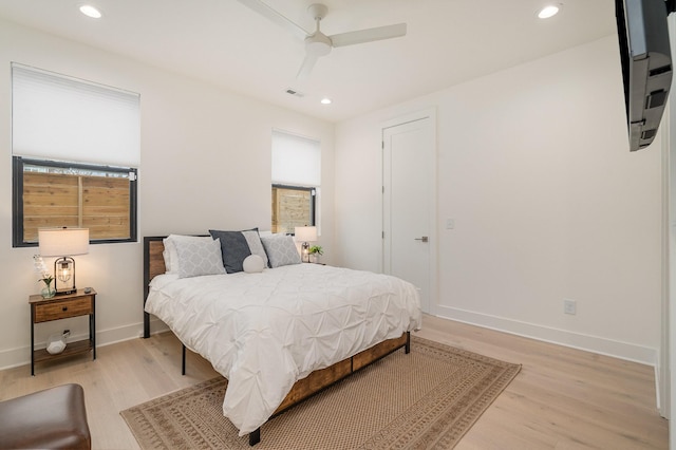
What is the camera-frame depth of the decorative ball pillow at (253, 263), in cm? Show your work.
Edges: (242, 264), (264, 264)
Real size across the view: about 22.2 cm
Apparent size = 264 - 242 = 22 px
Focal length: about 320 px
Distance = focal length * real size / apparent size = 320 * 22.2 / 22 = 322.9 cm
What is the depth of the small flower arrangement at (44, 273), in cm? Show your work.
Edges: (38, 254), (48, 297)
Real size across the view: about 37.8 cm
Apparent size = sqrt((48 - 38)^2 + (297 - 254)^2) = 44 px
Distance = focal length * real size / apparent size = 320 * 37.8 / 44 = 274.9 cm
